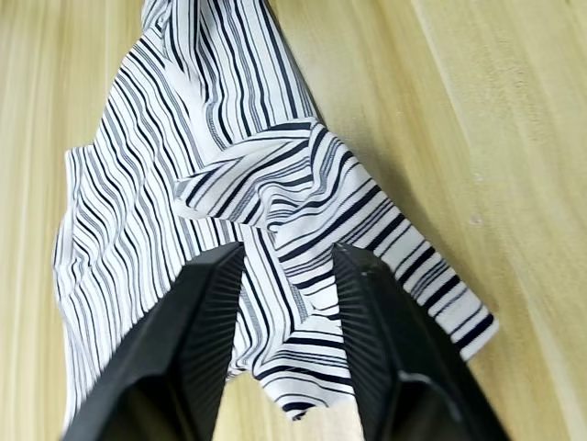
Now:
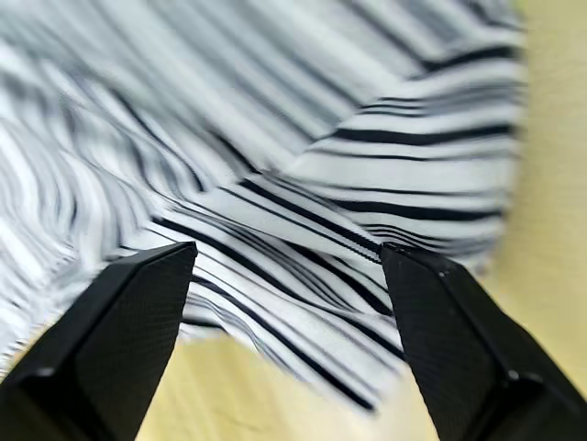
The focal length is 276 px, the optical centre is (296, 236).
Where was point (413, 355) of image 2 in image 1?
on the gripper
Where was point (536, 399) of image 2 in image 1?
on the gripper
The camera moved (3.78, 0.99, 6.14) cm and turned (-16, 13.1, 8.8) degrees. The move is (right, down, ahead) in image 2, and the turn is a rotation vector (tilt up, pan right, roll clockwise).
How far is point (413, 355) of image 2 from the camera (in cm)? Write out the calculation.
Same point in image 1: it moves with the camera, so can't triangulate
Estimated depth ≈ 8.1 cm
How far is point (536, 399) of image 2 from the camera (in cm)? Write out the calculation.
Same point in image 1: it moves with the camera, so can't triangulate
Estimated depth ≈ 4.5 cm
